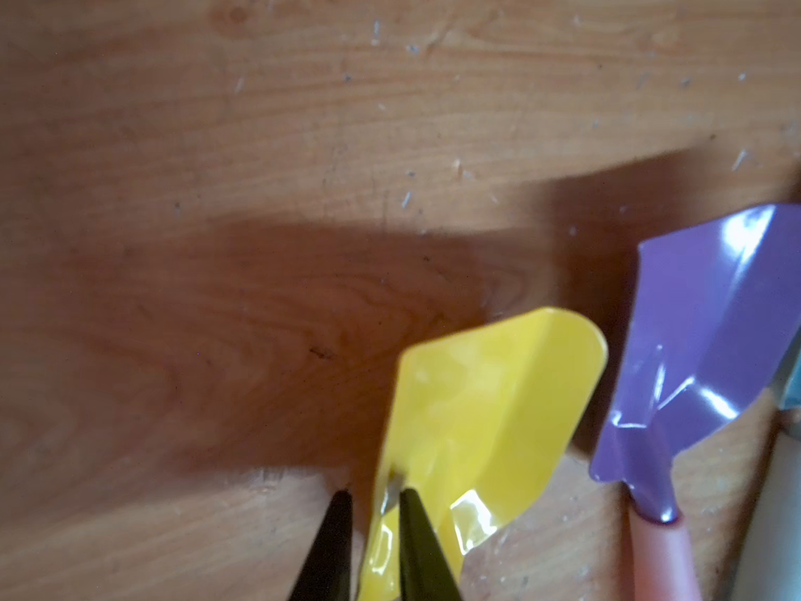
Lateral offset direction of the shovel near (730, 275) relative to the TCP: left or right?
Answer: right
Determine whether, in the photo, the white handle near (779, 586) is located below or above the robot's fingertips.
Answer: Below
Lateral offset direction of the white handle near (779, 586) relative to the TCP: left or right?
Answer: right
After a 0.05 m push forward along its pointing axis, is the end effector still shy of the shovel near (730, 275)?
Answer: No
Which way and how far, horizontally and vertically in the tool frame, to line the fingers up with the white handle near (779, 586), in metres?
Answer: 0.173 right and 0.080 down
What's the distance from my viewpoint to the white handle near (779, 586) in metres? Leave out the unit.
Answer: 0.151
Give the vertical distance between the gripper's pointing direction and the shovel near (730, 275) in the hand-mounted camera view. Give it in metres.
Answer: 0.048 up
